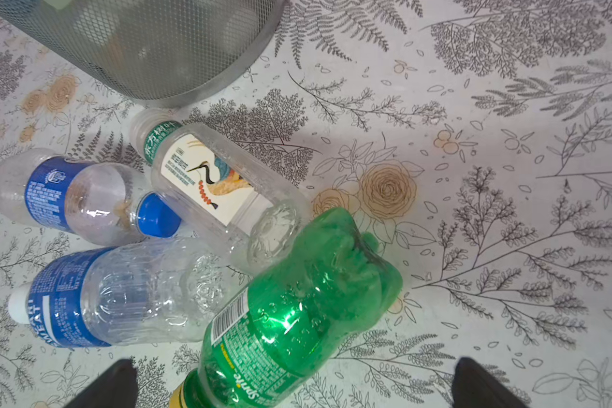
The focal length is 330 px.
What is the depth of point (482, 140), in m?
0.221
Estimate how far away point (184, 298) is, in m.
0.195
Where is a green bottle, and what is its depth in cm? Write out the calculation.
Pixel: (324, 294)
Edge pixels: (238, 295), (314, 372)
Span in pixels = sqrt((314 - 238)^2 + (372 - 295)^2) = 108 px
Real span: about 5.5 cm
Depth = focal length * real span / span in pixels = 330 * 5.5 / 108 = 16.8 cm
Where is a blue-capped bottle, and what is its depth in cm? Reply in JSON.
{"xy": [98, 202], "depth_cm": 24.2}
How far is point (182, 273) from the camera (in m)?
0.201
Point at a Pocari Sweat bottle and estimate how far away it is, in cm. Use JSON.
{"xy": [150, 290], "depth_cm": 19.3}
